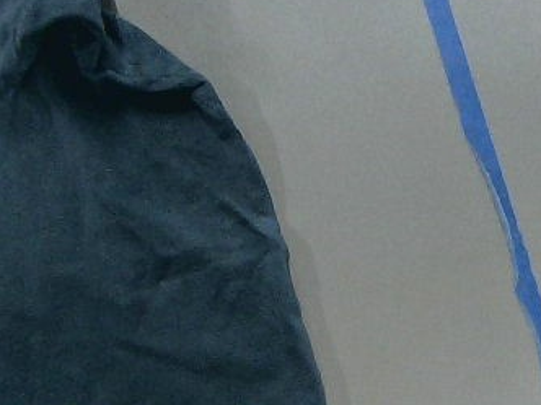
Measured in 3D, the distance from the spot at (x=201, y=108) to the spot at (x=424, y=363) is 14.3 cm.
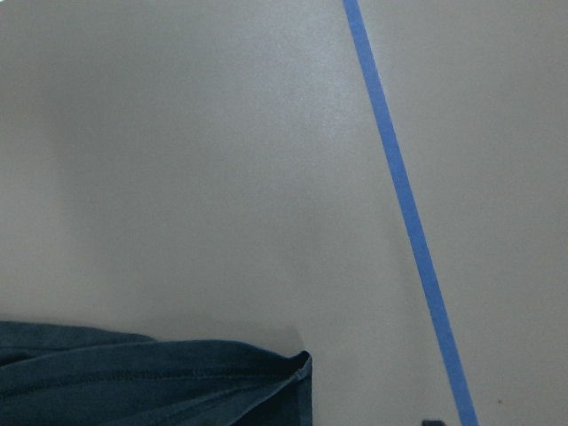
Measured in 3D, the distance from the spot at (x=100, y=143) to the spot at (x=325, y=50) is 16.7 cm.
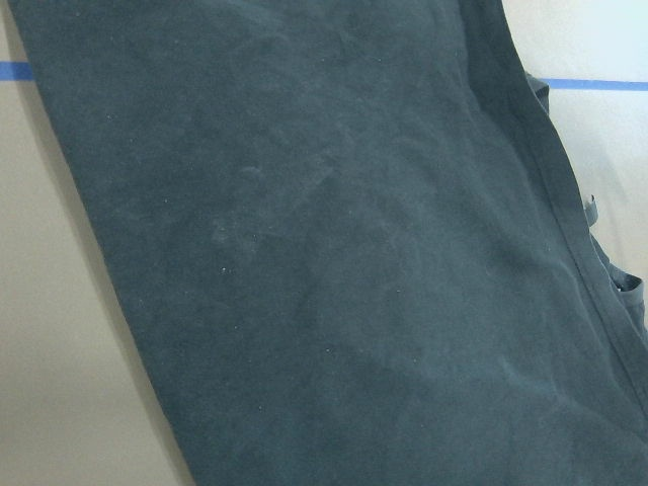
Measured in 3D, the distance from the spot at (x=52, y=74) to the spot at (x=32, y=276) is 10.0 cm.
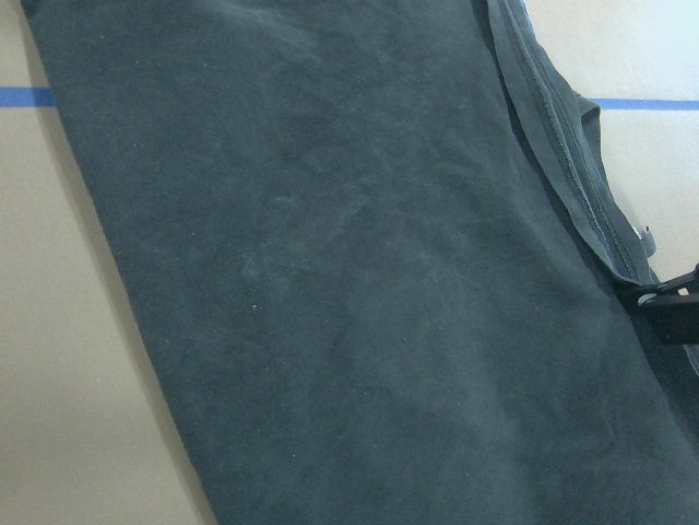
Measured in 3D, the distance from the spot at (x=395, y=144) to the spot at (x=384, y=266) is 7.7 cm.
